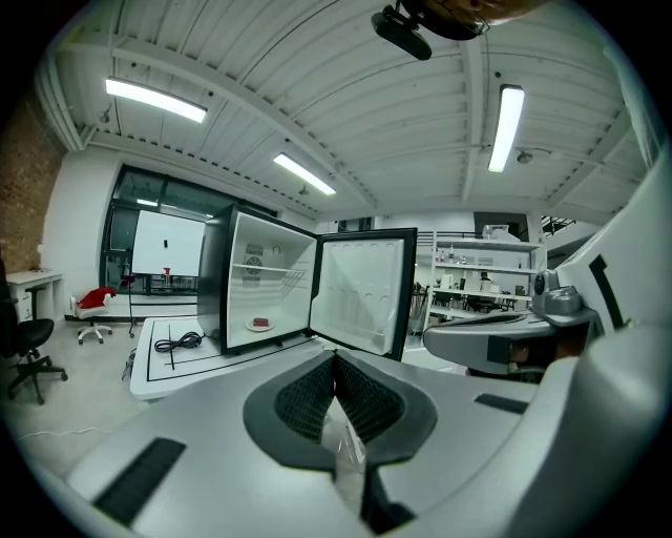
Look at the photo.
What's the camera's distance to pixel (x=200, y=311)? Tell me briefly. Maybe 55 cm.
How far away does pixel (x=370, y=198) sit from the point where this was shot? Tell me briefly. I'd say 339 cm.
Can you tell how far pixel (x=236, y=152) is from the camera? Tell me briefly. It's 209 cm away.
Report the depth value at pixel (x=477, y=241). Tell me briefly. The depth is 207 cm.
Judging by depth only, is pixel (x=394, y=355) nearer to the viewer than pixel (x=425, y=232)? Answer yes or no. yes
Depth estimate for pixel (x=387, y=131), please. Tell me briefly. It's roughly 158 cm from the lens.
